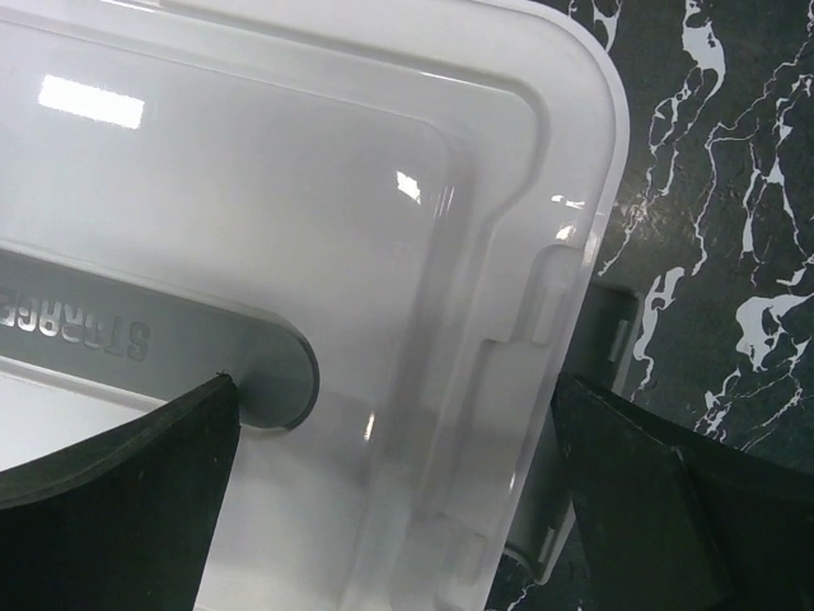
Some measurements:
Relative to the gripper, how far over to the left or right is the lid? left by 10 mm
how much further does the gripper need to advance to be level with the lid 47 mm
